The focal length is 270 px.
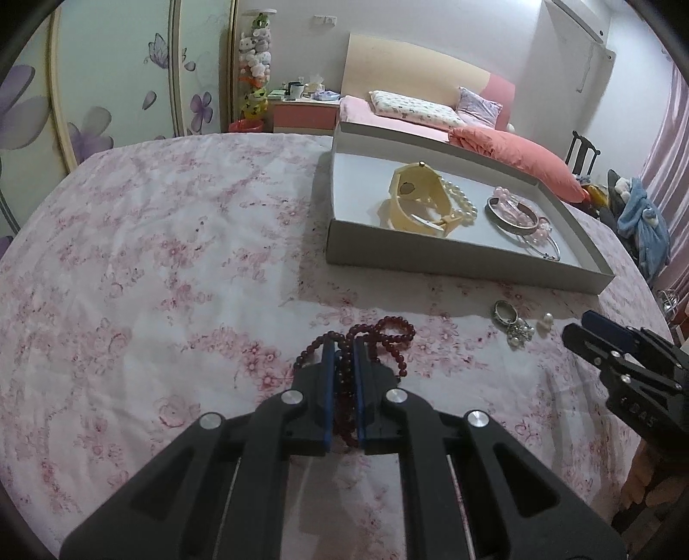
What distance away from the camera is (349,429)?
10.4cm

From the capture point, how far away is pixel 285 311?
14.4cm

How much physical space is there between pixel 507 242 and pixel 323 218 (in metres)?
0.181

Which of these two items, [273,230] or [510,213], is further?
[510,213]

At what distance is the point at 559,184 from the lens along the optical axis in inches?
36.70

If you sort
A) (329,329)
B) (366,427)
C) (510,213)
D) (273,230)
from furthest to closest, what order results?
(510,213), (273,230), (329,329), (366,427)

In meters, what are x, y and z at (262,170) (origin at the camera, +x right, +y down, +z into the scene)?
(-0.082, -0.111, 0.241)

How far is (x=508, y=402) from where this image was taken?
0.123m

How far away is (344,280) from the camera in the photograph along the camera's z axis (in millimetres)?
165

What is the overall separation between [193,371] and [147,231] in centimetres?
13.2

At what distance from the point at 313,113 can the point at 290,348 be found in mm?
1835

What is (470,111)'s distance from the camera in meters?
1.611

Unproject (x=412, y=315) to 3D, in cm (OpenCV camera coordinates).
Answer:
(4.1, 2.1, 15.5)

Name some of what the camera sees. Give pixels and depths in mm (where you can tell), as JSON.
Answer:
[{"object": "dark red bead bracelet", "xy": [389, 331]}, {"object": "ring", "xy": [504, 312]}, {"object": "pink floral cloth", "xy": [172, 258], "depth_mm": 155}, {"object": "tray", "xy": [452, 258], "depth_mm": 164}]

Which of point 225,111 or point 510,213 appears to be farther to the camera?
point 225,111

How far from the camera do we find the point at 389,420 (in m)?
0.068

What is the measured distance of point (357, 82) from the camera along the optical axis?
5.159 feet

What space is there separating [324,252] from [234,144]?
0.732 feet
